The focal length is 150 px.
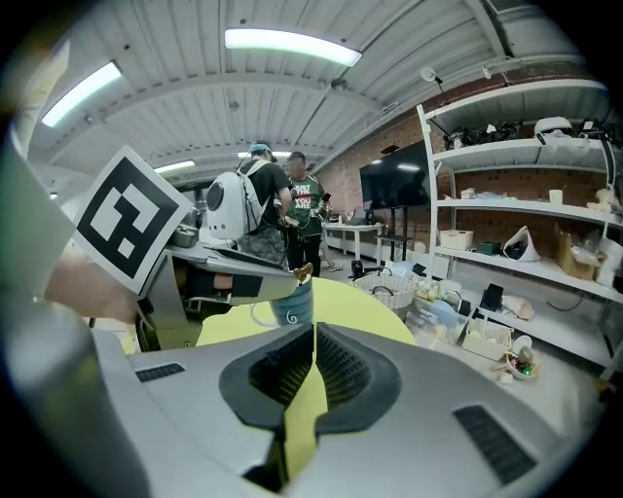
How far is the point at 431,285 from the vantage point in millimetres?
1169

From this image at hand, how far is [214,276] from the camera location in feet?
0.344

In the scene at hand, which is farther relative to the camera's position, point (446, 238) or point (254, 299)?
point (446, 238)

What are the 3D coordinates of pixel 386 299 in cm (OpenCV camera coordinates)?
(52.9, 34.0, 93.6)

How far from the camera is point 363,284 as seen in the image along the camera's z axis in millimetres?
1293

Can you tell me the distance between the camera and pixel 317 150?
393.3 cm

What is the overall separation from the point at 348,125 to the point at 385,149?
1.871m

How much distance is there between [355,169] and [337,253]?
230.3cm

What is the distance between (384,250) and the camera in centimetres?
272.1

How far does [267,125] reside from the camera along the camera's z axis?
2.559 metres

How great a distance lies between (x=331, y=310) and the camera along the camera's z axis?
31.5 centimetres

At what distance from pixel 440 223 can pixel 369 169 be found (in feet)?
4.541

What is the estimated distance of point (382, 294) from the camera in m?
0.942

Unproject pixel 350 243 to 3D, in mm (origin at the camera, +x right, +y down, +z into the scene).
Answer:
(1066, -188, 3879)

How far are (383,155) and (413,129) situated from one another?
763 millimetres

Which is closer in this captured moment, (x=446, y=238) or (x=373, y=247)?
(x=446, y=238)

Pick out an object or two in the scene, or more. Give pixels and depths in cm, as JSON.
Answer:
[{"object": "cup", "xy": [293, 303], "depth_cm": 21.2}]

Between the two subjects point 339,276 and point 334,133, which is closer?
point 339,276
